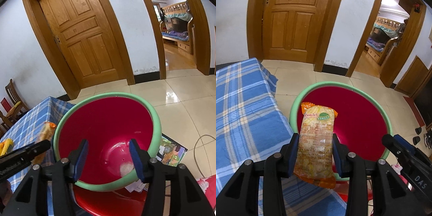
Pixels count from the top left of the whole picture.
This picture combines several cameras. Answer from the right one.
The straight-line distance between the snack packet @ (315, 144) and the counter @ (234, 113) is 15.4cm.
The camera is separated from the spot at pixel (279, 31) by 95.6cm.
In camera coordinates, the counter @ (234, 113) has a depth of 12.7cm.
